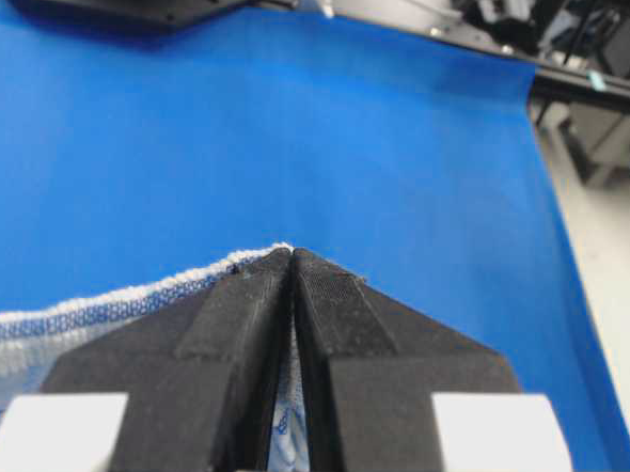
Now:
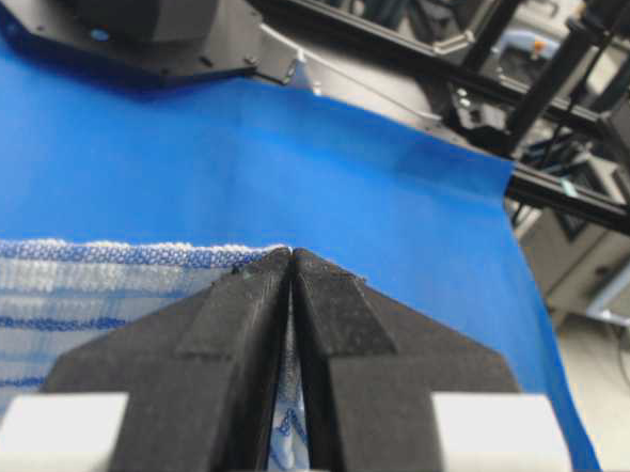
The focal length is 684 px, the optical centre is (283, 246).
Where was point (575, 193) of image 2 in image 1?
[603, 86]
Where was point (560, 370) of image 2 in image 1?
[578, 284]
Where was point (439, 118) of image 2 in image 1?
[460, 13]
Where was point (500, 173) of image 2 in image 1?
[523, 78]
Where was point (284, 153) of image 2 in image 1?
[299, 86]
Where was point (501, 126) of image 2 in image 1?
[525, 16]
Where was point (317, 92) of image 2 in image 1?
[329, 12]
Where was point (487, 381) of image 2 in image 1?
on the gripper
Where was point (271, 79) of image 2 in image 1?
[280, 3]
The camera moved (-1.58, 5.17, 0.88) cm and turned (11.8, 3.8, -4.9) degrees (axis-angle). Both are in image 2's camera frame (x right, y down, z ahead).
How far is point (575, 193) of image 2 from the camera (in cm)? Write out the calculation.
In image 1: (603, 86)
Lens distortion: small
Corrected for the turn = (603, 86) rotated by (-11.8, -3.8, 4.9) degrees = (549, 256)
Parallax in y = 256 − 193 = 63 px
Pixels from centre = 256 − 246 = 10 px
Depth = (focal length × move down − pixels from centre × move ahead) ÷ parallax = (684 × 5.17 − 10 × 0.88) ÷ 63 = (3536.28 − 8.8) ÷ 63 = 3527.48 ÷ 63 = 56.0 cm
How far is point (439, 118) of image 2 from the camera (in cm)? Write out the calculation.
In image 1: (460, 13)
Lens distortion: small
Corrected for the turn = (460, 13) rotated by (-11.8, -3.8, 4.9) degrees = (418, 177)
Parallax in y = 177 − 118 = 59 px
Pixels from centre = 177 − 246 = -69 px
Depth = (focal length × move down − pixels from centre × move ahead) ÷ parallax = (684 × 5.17 − (-69) × 0.88) ÷ 59 = (3536.28 − (-60.72)) ÷ 59 = 3597 ÷ 59 = 61.0 cm
